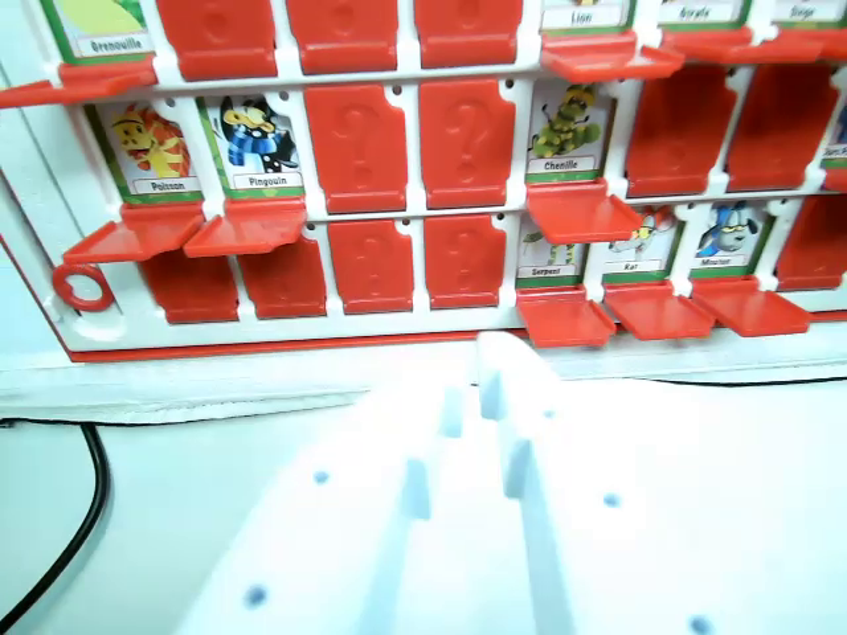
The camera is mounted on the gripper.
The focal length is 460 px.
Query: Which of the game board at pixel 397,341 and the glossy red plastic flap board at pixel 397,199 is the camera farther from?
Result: The game board
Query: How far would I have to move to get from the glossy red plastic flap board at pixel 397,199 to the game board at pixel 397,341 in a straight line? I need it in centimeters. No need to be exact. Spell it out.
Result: Six centimetres
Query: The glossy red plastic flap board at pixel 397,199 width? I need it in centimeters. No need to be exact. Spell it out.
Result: Three centimetres
